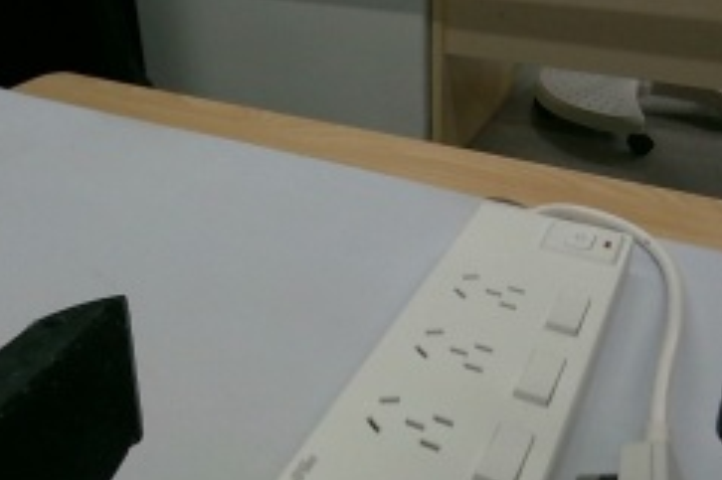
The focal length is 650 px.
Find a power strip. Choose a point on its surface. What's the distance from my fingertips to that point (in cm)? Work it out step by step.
Where the fingertips would meet: pixel (423, 314), depth ≈ 11.2 cm
Power strip: pixel (457, 406), depth ≈ 25.4 cm
Ahead = object depth - fingertip depth = 25.4 - 11.2 = 14.2 cm
Right of the fingertips ≈ 2.5 cm
Down from the fingertips ≈ 4.4 cm
Total distance = √(ahead² + right² + down²) = √(14.2² + 2.5² + 4.4²) = 15.1 cm
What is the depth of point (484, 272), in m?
0.32
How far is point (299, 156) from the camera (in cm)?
48.3
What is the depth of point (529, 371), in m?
0.27
